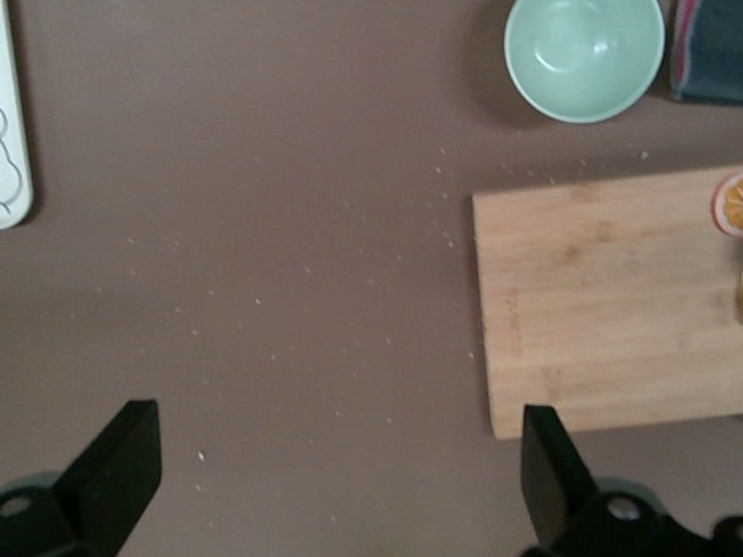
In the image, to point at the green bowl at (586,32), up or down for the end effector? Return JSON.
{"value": "up"}
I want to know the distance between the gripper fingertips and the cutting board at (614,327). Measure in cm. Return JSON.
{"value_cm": 44.7}
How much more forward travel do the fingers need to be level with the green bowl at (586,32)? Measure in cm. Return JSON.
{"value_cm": 35.0}
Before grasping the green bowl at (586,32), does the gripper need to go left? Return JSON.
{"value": false}
